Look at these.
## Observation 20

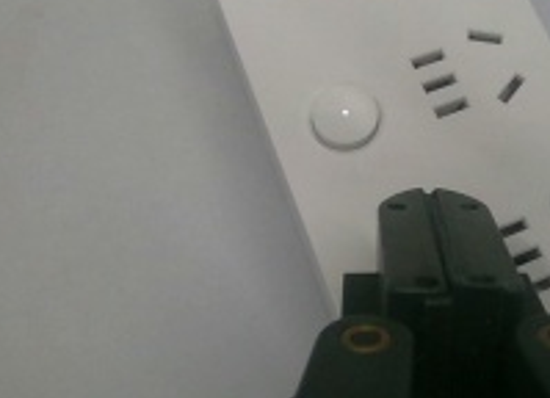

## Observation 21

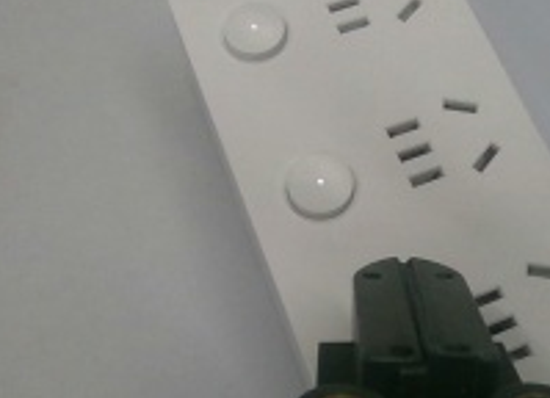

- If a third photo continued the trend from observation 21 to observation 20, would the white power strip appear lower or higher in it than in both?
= higher
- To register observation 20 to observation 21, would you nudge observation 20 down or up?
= down
